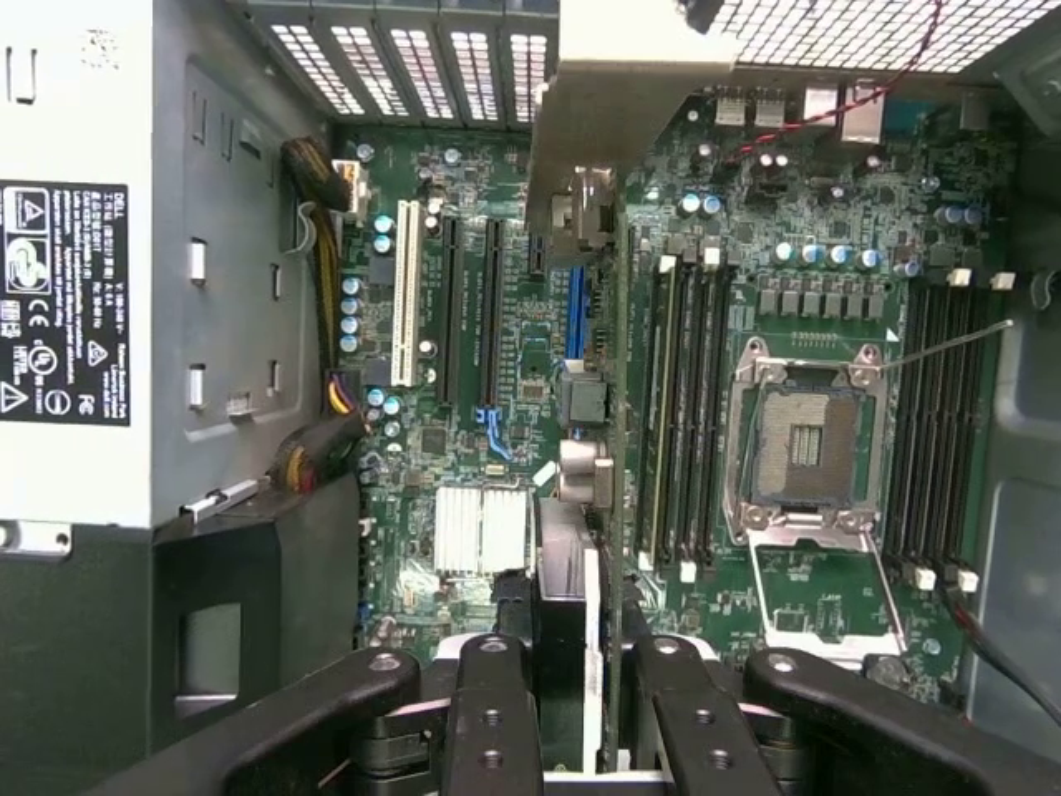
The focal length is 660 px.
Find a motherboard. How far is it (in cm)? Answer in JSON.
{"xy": [731, 347], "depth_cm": 31.6}
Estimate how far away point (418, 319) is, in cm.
31.2
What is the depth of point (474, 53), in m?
0.230
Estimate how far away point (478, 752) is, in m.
0.077
